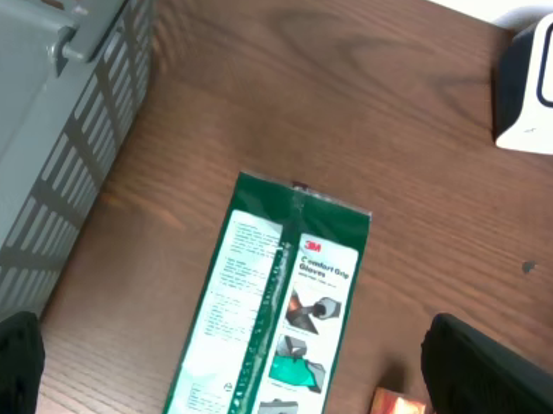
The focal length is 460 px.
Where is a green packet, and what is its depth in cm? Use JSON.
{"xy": [256, 368], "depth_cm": 40.4}
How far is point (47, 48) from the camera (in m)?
0.452
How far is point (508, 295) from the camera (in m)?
0.454
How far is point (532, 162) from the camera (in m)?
0.494
